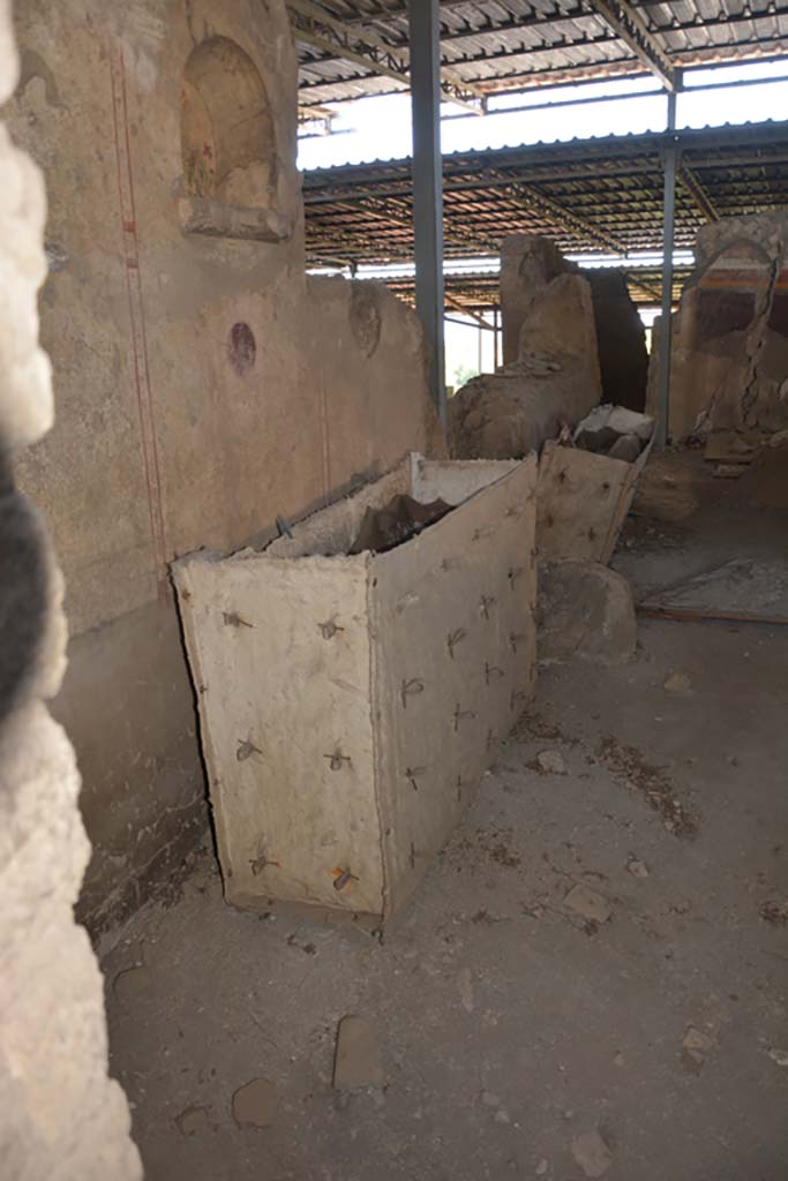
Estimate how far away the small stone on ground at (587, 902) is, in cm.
363.7
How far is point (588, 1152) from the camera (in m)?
2.68
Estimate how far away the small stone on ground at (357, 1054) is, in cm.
299.0
